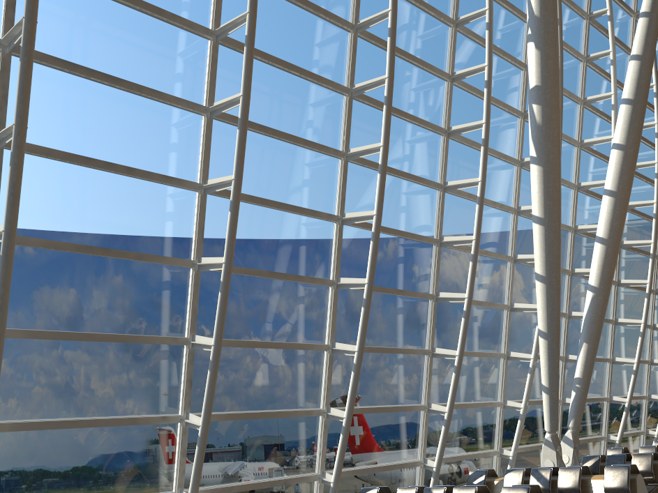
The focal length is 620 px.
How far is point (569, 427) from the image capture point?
42.5 feet

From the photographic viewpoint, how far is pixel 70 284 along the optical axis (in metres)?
7.76

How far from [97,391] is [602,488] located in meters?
8.05

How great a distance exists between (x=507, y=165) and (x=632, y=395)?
308 inches

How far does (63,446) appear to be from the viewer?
754cm

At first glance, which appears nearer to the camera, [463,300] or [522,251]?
[463,300]

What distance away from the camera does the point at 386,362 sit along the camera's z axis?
11.5 meters

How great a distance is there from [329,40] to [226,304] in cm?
520

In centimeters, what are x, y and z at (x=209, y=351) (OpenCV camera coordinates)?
(-177, 156, 901)

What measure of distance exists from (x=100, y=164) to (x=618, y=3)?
1601 cm

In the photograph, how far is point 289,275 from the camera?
9976 millimetres

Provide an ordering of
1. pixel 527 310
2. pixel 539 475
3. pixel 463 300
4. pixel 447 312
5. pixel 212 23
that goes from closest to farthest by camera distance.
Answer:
pixel 212 23 → pixel 539 475 → pixel 463 300 → pixel 447 312 → pixel 527 310

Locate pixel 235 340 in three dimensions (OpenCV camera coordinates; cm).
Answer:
(-142, 143, 923)

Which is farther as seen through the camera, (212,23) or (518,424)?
(518,424)

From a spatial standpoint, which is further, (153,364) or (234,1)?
(234,1)

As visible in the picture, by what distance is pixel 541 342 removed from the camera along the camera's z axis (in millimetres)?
12324

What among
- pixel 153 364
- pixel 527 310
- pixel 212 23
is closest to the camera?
pixel 153 364

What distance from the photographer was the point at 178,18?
8932 mm

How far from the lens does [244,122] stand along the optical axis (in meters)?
8.39

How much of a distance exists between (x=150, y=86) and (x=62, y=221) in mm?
2257

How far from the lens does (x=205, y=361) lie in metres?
8.96

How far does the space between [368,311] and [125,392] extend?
156 inches

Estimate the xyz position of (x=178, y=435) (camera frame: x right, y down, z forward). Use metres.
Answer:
(-2.16, 2.71, 8.58)
